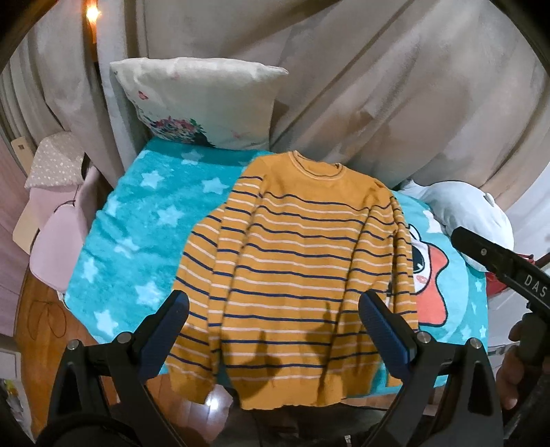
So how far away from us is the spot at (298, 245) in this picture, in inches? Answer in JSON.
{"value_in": 13.9}

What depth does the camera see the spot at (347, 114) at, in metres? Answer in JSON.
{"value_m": 0.383}

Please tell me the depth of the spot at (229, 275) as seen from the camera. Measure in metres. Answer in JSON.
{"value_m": 0.298}

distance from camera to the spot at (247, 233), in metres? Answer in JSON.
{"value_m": 0.341}

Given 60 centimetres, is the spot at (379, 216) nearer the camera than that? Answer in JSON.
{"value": true}

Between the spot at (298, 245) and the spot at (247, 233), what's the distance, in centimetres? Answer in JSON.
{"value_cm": 8.7}

